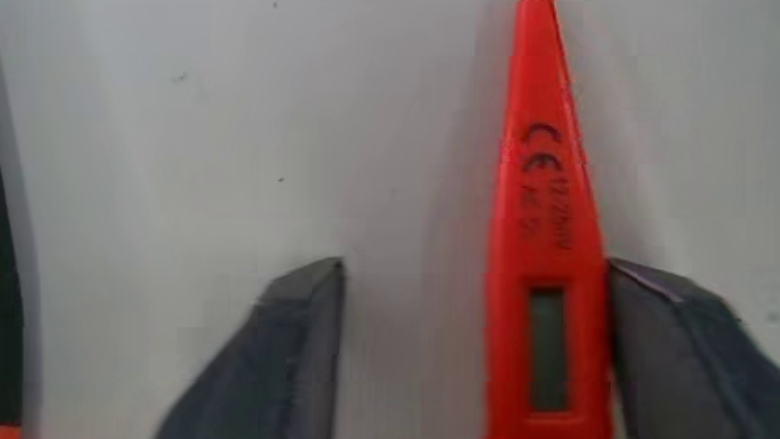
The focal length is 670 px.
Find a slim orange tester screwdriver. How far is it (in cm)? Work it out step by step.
Position in the image: (550, 419)
Edge pixels: (488, 265), (603, 264)
Span in pixels = √((603 - 488)² + (265 - 264)²) = 115 px
Physical span ≈ 1.6 cm
Distance from the camera = focal length × physical span / span in pixels = 670 × 1.6 / 115 = 9.3 cm
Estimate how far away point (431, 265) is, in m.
0.105
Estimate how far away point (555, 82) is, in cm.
9.7
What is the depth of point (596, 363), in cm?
9.2
